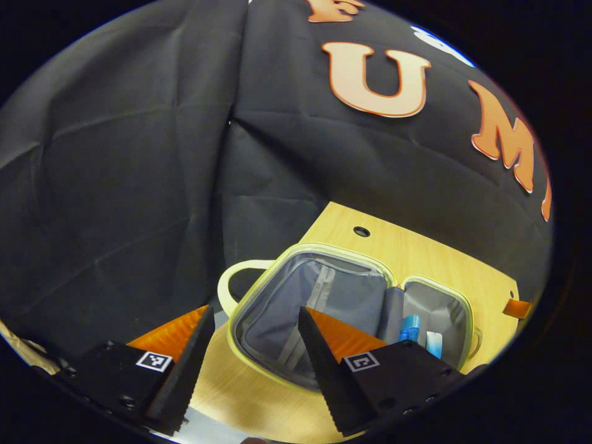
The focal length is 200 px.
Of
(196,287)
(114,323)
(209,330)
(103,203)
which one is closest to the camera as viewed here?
(209,330)

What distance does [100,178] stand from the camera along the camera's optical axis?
0.784 feet

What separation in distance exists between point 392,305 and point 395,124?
0.502m

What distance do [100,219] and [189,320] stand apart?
0.406m

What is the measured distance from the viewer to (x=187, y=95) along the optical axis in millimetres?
331

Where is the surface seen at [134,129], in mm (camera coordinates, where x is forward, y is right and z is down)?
(263, -330, -235)

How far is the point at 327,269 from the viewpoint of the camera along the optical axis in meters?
0.361

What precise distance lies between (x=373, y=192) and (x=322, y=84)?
415mm

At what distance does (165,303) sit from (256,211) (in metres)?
0.520

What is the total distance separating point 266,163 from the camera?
0.644 meters

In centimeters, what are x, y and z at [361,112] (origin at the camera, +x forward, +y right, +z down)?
(45.6, 20.6, -34.7)

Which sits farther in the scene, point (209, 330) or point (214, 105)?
point (214, 105)

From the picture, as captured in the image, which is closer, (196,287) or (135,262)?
(135,262)

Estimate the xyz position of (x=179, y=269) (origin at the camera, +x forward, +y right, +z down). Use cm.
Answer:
(53.2, -37.1, 17.7)

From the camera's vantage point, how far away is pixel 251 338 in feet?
0.692

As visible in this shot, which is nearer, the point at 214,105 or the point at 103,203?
the point at 103,203

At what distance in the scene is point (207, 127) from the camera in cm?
43.6

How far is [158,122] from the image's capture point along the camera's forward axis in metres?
0.306

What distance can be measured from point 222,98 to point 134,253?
1.833 ft

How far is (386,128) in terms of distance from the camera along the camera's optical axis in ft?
1.494

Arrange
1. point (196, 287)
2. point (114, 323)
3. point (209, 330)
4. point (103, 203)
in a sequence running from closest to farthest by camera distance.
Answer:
1. point (209, 330)
2. point (103, 203)
3. point (114, 323)
4. point (196, 287)

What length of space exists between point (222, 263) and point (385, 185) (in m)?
0.698

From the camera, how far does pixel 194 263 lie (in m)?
0.587
